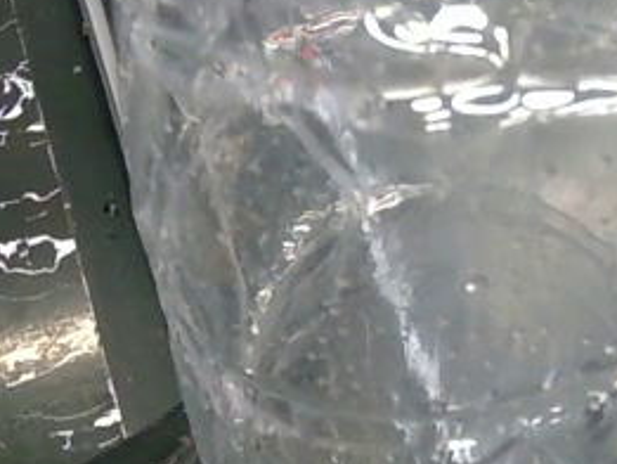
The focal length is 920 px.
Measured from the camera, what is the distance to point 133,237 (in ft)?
1.834

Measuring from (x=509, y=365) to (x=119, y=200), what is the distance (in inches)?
19.93

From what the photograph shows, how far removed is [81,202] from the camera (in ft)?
1.849

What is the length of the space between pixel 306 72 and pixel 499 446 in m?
0.040

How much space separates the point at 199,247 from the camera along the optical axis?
0.087 m

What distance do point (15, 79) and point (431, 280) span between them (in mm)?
561

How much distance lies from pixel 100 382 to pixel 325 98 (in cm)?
45.0

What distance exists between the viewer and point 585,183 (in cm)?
7.5

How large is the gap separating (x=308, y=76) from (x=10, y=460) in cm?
44.1

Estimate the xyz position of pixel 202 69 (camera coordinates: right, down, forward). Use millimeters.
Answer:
(-8, -13, 79)

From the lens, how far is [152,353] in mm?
520

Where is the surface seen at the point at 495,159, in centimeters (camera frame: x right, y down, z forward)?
(1.5, -0.6, 7.4)

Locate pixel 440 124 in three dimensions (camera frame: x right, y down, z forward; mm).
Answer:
(11, -9, 73)

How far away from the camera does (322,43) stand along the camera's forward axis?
0.074 metres

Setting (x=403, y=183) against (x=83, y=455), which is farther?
(x=83, y=455)

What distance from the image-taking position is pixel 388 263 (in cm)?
7.9

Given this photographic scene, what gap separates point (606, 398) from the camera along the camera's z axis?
0.288 feet

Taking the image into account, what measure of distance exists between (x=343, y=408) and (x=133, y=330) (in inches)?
17.74

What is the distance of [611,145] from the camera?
0.241 ft
